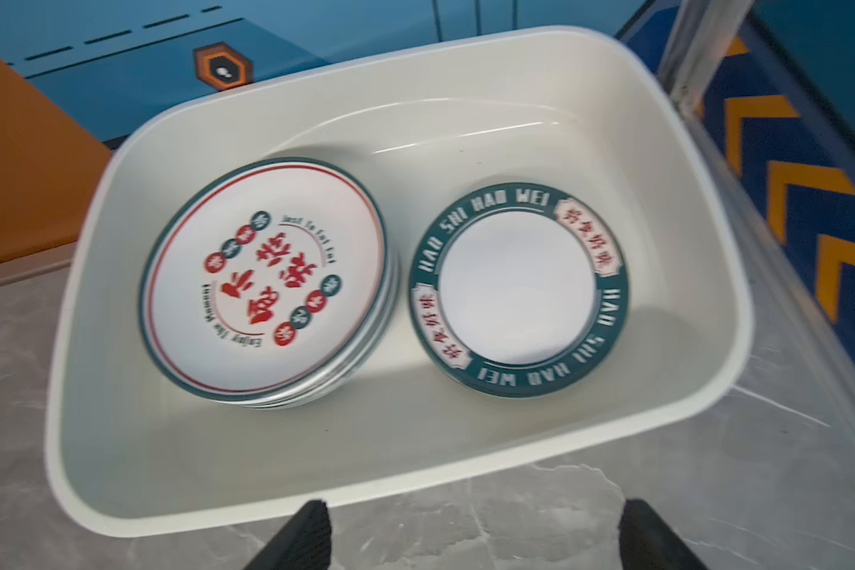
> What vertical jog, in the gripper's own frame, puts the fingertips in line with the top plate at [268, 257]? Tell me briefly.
It's 4.7 cm down.
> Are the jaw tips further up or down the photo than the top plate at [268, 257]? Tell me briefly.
In the photo, the jaw tips appear further down.
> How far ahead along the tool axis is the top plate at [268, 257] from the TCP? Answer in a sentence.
Measured along the approach axis, the fingertips are short of the top plate at [268, 257] by 26.6 cm.
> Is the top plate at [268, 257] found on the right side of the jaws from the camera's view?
Nope.
